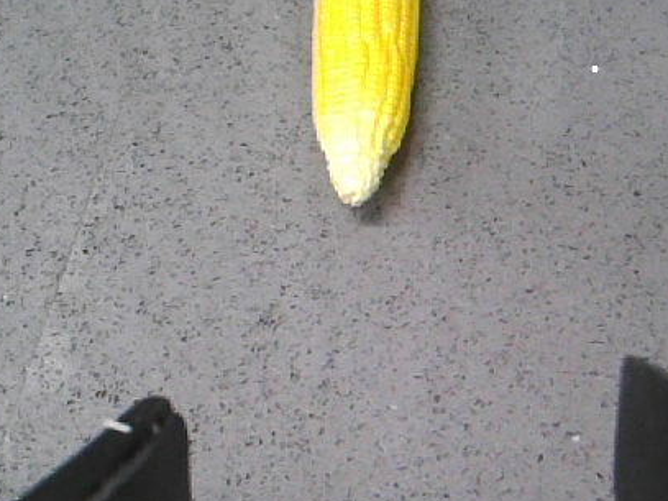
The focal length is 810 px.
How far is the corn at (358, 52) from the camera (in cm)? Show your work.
Physical size ≈ 4.5 cm
Edges: (314, 50), (416, 55)
Size in pixels = √((416 − 314)² + (55 − 50)²) = 102 px
Distance = focal length × physical size ÷ size in pixels = 810 × 4.5 ÷ 102 = 35.7 cm
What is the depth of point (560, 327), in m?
0.312
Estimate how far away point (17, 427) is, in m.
0.286
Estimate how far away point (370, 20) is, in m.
0.357
